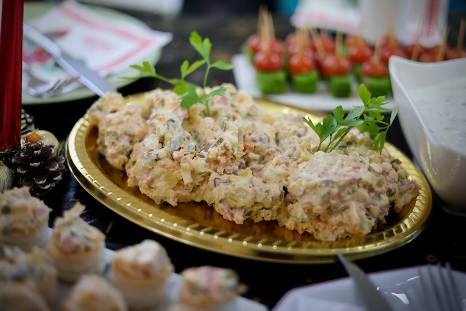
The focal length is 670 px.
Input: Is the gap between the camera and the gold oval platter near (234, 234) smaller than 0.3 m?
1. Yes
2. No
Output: 2.
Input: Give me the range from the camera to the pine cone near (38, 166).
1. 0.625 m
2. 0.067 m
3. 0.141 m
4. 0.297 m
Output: 1.
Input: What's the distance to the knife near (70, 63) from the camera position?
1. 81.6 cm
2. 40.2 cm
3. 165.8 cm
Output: 1.
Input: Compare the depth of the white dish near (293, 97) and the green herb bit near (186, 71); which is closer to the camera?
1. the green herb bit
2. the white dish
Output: 1.
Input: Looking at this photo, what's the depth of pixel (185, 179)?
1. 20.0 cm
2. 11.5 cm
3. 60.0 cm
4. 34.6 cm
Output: 3.
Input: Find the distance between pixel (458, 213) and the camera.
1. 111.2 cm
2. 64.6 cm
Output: 2.
